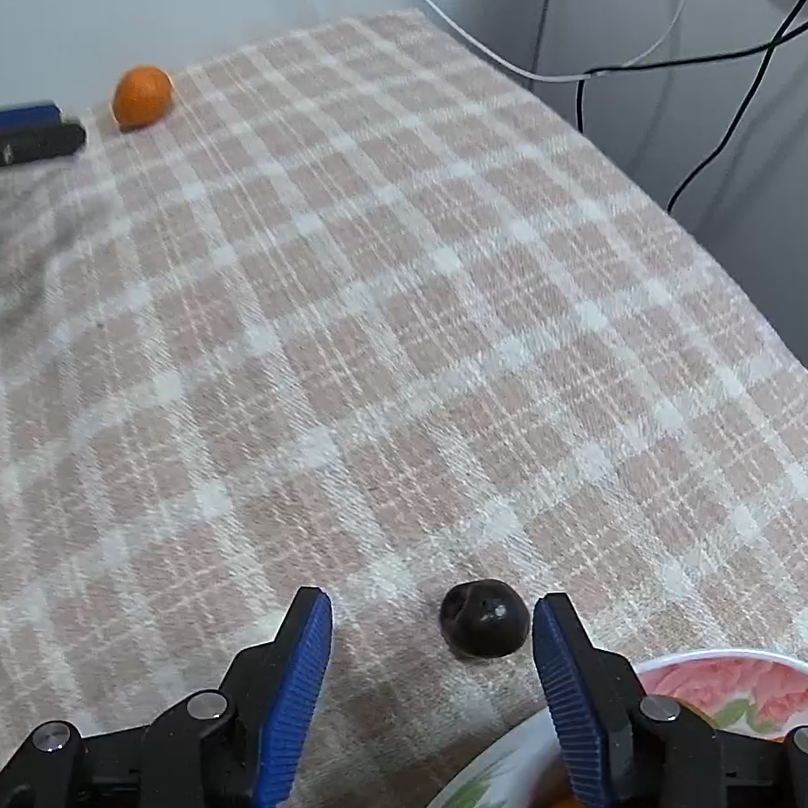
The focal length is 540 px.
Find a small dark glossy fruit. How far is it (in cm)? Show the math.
Location: (482, 616)
Edge pixels: (484, 579), (484, 657)
Apparent span = 657 − 579 = 78 px
Actual span ≈ 2.1 cm
Depth = focal length × actual span / apparent span = 540 × 2.1 / 78 = 14.5 cm
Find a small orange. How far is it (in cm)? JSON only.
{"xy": [143, 92], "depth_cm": 21.8}
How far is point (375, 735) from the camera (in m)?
0.144
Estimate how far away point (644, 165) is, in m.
0.383
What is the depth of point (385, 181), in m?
0.219
